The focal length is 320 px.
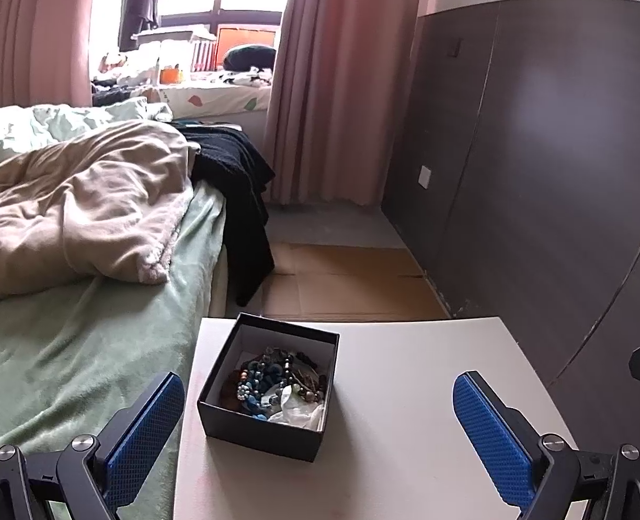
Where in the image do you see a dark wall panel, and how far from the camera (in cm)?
(549, 178), 68.1 cm

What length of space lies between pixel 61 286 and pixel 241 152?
0.826m

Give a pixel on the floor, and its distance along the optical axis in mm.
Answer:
(345, 282), 1238 mm

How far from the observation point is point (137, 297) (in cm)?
38.7

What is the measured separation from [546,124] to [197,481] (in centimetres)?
102.8

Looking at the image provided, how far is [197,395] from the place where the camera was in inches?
11.22

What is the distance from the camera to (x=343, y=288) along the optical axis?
1.213 meters

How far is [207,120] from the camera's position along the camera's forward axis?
1.495 metres

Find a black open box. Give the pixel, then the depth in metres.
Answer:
(262, 431), 0.227 metres

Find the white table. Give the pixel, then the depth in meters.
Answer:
(392, 492), 0.226 meters

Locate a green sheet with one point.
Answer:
(27,360)

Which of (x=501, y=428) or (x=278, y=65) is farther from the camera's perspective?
(x=278, y=65)

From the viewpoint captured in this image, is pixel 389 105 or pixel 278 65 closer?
pixel 278 65

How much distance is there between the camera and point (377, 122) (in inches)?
59.38

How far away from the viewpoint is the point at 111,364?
0.287m

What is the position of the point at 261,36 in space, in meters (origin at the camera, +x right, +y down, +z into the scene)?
(-0.413, -1.628, 1.902)

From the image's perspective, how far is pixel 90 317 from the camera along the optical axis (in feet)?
1.106

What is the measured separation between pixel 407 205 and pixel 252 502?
149.6 cm

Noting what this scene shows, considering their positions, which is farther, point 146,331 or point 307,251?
point 307,251

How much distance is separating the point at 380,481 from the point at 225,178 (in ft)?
2.426

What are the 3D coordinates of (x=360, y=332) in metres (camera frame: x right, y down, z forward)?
(0.052, 0.092, 0.399)

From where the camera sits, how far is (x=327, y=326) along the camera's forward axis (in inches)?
15.82
